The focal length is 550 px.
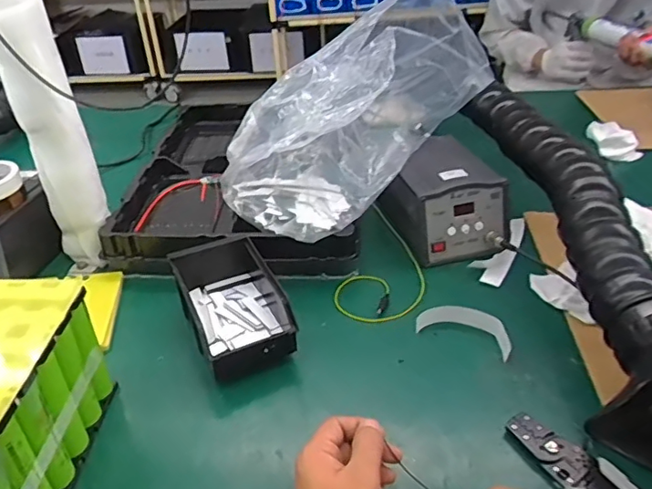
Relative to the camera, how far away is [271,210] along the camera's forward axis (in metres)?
0.734

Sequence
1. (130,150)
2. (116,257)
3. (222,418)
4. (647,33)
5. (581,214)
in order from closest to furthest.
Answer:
(222,418) < (581,214) < (116,257) < (130,150) < (647,33)

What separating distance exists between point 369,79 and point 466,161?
192 millimetres

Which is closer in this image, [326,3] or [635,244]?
[635,244]

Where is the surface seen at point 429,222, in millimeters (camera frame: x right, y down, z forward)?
(135, -29, 728)

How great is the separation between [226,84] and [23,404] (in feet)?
8.545

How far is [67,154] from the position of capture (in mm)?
677

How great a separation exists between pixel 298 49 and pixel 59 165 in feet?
6.692

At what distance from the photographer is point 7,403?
397mm

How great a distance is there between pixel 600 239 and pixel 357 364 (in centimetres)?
29.5

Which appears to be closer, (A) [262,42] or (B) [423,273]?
(B) [423,273]

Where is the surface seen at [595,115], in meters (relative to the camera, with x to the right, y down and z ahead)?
(0.528, -0.254, 1.104)

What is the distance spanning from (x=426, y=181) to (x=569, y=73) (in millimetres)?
1004

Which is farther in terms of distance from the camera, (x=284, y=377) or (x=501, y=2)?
(x=501, y=2)

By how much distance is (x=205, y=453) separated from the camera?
1.690 feet

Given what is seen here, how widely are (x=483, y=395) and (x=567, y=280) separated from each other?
0.188 metres

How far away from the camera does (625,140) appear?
0.979m

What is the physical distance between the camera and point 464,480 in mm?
497

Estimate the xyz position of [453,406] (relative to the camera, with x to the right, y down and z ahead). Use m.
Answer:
(0.132, 0.169, 0.577)

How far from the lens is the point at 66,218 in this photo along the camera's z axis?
0.723 metres

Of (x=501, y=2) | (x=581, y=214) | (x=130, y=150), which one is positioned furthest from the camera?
(x=501, y=2)

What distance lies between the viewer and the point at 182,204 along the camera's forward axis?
0.806 metres

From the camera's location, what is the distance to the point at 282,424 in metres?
0.548
